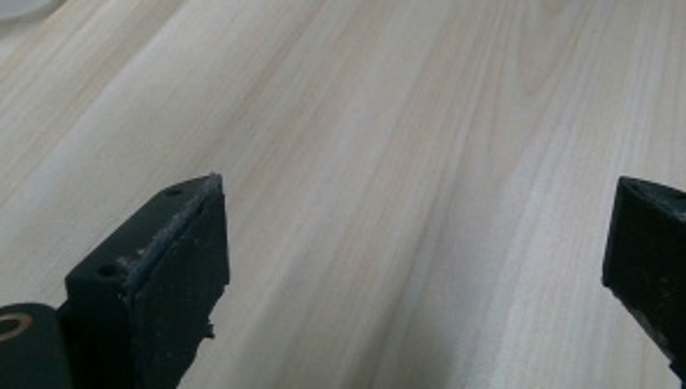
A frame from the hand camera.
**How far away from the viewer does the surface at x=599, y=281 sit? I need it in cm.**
14.9

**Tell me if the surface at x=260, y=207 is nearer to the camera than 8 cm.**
Nope.

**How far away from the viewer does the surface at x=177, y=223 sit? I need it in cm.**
7.4

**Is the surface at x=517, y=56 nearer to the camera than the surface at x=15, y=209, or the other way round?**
surface at x=15, y=209

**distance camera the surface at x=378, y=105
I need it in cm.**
16.3

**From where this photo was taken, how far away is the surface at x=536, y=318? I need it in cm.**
14.2

